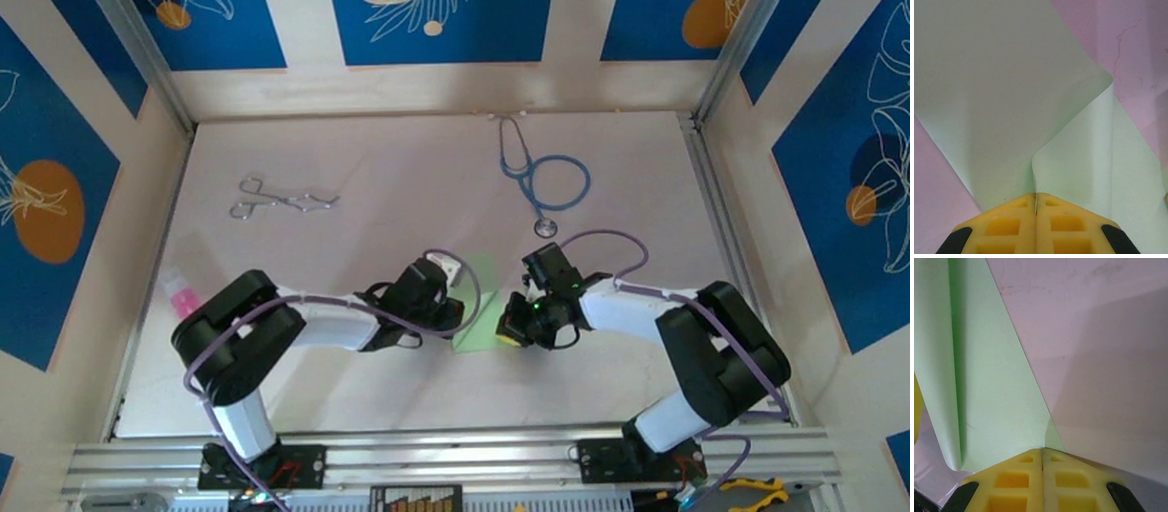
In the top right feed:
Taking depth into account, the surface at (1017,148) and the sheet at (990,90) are 0.032 meters apart.
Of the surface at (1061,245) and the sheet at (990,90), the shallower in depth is the surface at (1061,245).
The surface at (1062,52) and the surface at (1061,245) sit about 0.101 meters from each other.
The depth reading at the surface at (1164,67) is 0.153 meters.
